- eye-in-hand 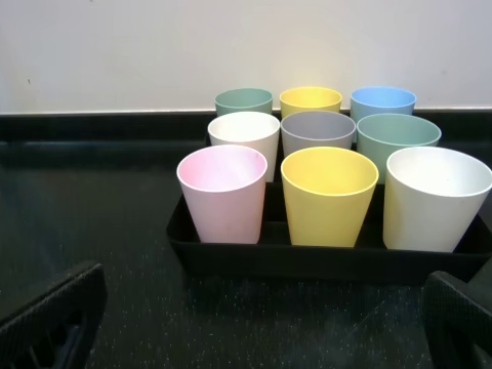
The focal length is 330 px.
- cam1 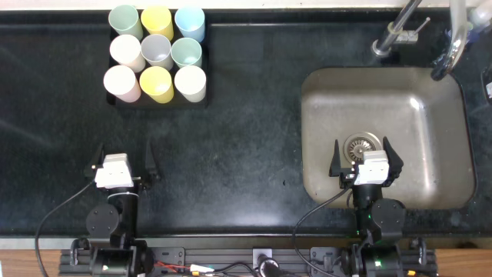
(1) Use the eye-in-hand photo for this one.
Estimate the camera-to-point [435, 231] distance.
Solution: 9.7 inches.
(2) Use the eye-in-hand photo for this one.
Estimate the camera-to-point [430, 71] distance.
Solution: 16.6 inches.
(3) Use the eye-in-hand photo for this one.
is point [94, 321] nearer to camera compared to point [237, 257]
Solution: Yes.
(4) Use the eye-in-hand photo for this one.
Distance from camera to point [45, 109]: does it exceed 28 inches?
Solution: No.
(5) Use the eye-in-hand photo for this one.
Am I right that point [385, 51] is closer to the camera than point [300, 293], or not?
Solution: No.
